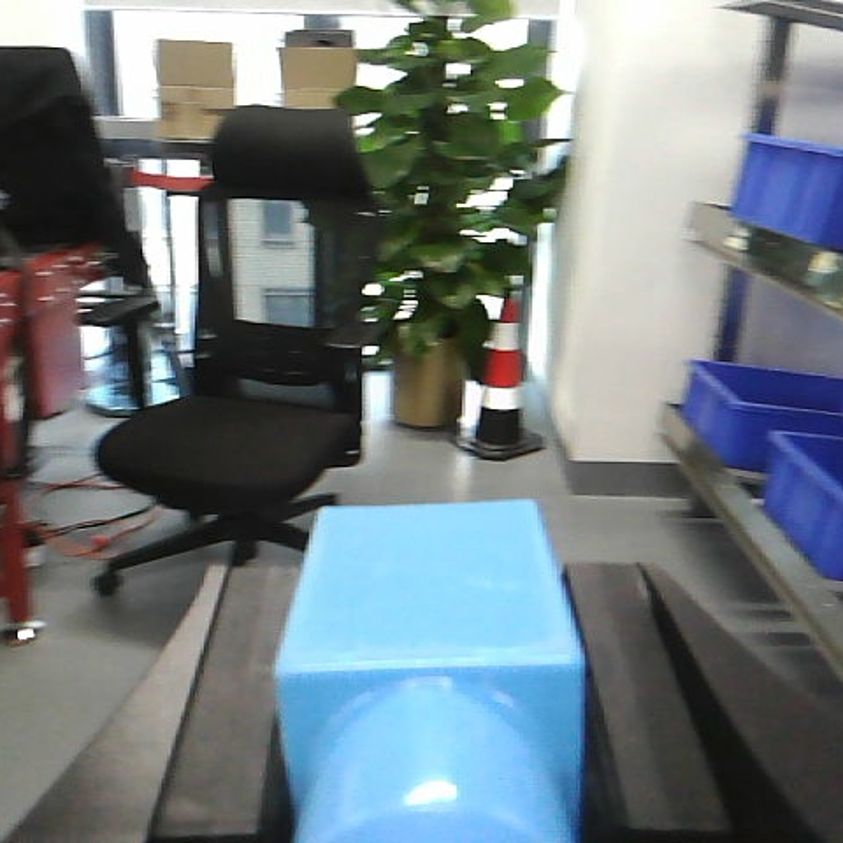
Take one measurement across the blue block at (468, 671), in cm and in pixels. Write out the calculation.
Physical size ~ 3.0 cm
Edges: (276, 671), (583, 671)
Size in pixels = 583 - 276 = 307 px
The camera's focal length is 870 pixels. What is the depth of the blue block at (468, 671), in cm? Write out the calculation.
Depth = focal length * physical size / size in pixels = 870 * 3.0 / 307 = 8.5 cm
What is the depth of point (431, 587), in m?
0.09
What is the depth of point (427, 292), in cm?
264.7
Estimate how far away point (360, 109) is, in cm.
254.8
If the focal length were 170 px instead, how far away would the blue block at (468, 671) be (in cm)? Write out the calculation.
Depth = focal length * physical size / size in pixels = 170 * 3.0 / 307 = 1.7 cm
